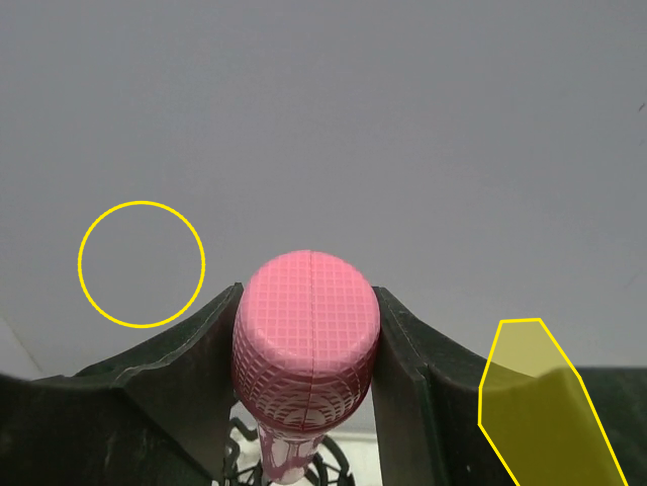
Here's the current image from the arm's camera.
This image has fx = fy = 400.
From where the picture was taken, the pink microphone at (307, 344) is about 10 cm away.
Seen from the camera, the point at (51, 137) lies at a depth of 30 cm.
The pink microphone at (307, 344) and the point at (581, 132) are 29 cm apart.
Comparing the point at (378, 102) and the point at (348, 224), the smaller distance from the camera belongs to the point at (378, 102).
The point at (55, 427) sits 5 cm from the camera.
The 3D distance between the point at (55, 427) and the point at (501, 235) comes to 35 cm.
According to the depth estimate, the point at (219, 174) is 31 cm from the camera.
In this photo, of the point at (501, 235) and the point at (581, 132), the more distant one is the point at (501, 235).
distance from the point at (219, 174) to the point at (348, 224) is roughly 11 cm
